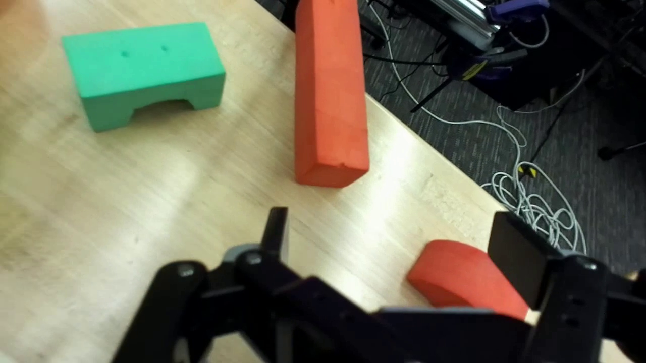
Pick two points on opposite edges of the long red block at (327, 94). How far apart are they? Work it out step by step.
Physical span ≈ 5.0 cm
Edge pixels: (295, 94), (365, 94)
Apparent span = 365 − 295 = 70 px
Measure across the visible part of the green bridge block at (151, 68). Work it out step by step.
Physical span ≈ 7.4 cm
Edge pixels: (74, 85), (218, 54)
Apparent span = √((218 − 74)² + (85 − 54)²) = 147 px
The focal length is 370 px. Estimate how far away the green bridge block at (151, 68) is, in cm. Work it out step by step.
Distance from the camera = focal length × physical span / apparent span = 370 × 7.4 / 147 = 18.6 cm
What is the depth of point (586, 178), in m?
2.032
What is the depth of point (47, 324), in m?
0.176
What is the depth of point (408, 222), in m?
0.267
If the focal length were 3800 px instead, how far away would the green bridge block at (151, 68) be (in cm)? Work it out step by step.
Distance from the camera = focal length × physical span / apparent span = 3800 × 7.4 / 147 = 191.3 cm
